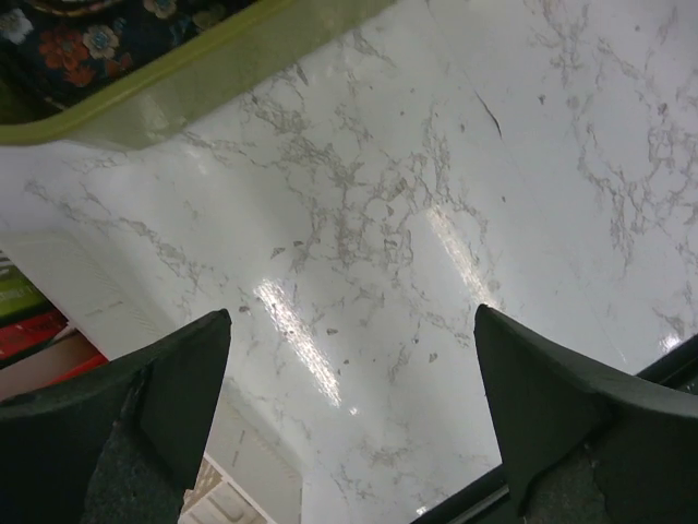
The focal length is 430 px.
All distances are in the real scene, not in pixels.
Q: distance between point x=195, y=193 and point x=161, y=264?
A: around 7.2cm
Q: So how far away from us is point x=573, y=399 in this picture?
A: around 8.2cm
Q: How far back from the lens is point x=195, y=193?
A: around 38.7cm
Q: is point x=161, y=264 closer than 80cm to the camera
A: yep
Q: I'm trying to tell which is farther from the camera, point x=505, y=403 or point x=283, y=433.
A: point x=283, y=433
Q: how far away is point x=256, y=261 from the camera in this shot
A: around 39.8cm
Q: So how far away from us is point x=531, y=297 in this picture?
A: around 43.0cm
